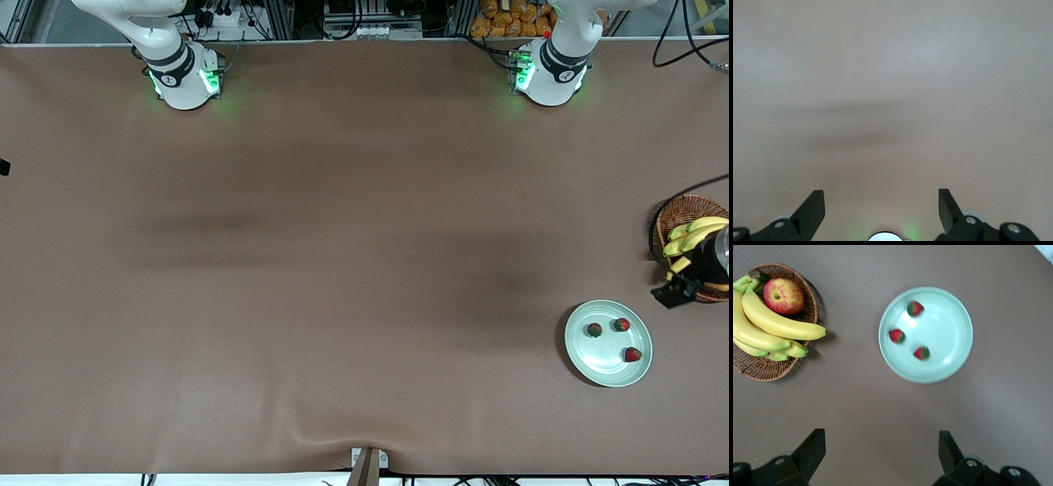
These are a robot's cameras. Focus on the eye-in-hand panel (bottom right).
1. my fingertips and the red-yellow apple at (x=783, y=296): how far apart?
366 millimetres
